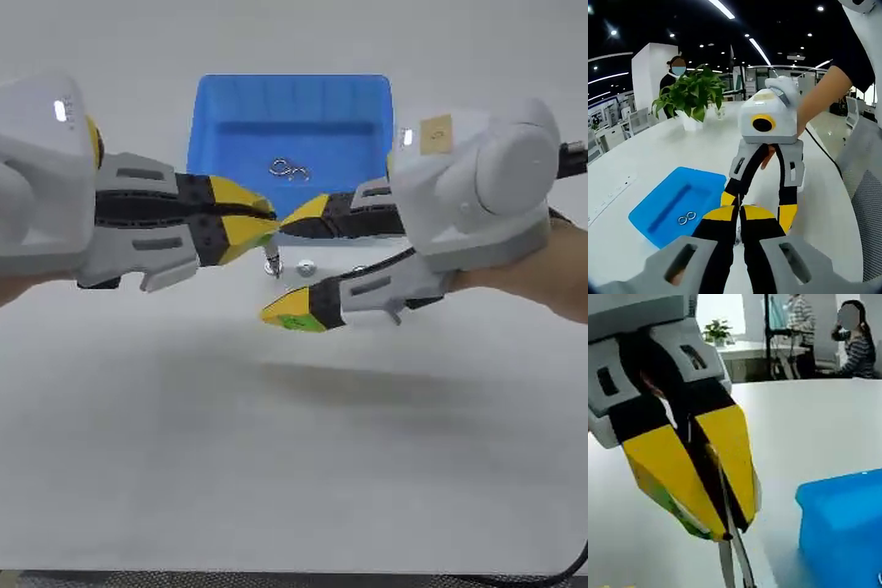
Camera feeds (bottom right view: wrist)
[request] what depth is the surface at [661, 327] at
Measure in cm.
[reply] Roughly 14.5 cm.
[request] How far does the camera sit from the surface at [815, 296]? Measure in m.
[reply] Roughly 4.023 m from the viewpoint.
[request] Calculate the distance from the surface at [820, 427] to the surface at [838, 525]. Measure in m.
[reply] About 0.255 m apart.
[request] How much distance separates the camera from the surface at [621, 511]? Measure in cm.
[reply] 24.2 cm, roughly.
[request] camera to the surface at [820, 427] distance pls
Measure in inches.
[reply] Its depth is about 16.7 in.
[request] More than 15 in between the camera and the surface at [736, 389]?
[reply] yes
